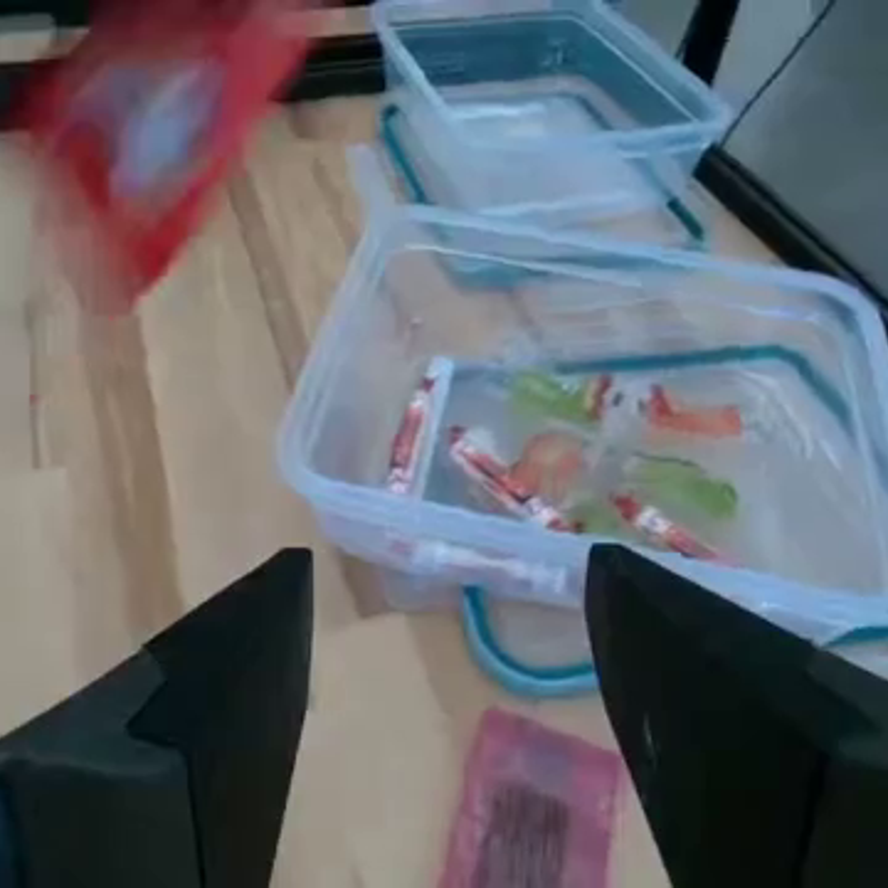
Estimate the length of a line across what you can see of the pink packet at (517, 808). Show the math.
True size ≈ 5.2 cm
Opposite edges: (461, 796), (610, 830)
Size in pixels = sqrt((610 - 461)^2 + (830 - 796)^2) = 153 px
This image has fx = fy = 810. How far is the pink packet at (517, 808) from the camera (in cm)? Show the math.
Depth = focal length * true size / size in pixels = 810 * 5.2 / 153 = 27.5 cm
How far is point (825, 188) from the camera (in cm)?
202.4
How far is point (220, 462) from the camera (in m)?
0.386
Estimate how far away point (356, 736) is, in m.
0.297
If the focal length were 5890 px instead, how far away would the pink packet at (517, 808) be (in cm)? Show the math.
Depth = focal length * true size / size in pixels = 5890 * 5.2 / 153 = 200.2 cm
